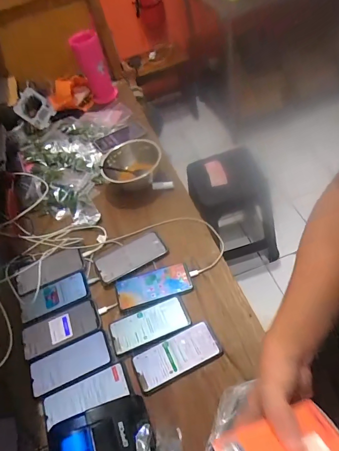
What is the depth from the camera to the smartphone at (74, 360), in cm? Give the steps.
Opposite edges: (31, 383), (107, 346)
Actual span across the view ≈ 16.8 cm
Apparent span = √((107 - 31)² + (383 - 346)²) = 85 px
Focal length ≈ 340 px
Distance from the camera = focal length × actual span / apparent span = 340 × 16.8 / 85 = 67.2 cm
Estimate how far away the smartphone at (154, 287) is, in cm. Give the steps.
Opposite edges: (117, 297), (189, 275)
Actual span across the view ≈ 16.6 cm
Apparent span = √((189 - 117)² + (297 - 275)²) = 75 px
Distance from the camera = focal length × actual span / apparent span = 340 × 16.6 / 75 = 75.3 cm
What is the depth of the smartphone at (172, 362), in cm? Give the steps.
Opposite edges: (137, 378), (214, 337)
Actual span across the view ≈ 16.5 cm
Apparent span = √((214 - 137)² + (378 - 337)²) = 87 px
Distance from the camera = focal length × actual span / apparent span = 340 × 16.5 / 87 = 64.5 cm
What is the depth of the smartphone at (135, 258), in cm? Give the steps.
Opposite edges: (98, 274), (161, 240)
Actual span across the view ≈ 16.9 cm
Apparent span = √((161 - 98)² + (274 - 240)²) = 72 px
Distance from the camera = focal length × actual span / apparent span = 340 × 16.9 / 72 = 79.8 cm
